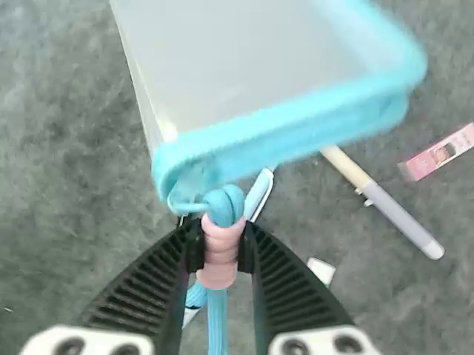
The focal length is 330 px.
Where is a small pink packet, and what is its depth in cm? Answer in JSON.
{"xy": [437, 151], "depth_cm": 24.9}
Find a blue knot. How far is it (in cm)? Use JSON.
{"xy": [221, 203], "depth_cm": 11.6}
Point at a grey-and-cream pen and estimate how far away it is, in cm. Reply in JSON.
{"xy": [381, 203], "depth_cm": 25.1}
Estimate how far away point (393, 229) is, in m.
0.258
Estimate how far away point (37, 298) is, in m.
0.242
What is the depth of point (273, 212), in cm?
25.4
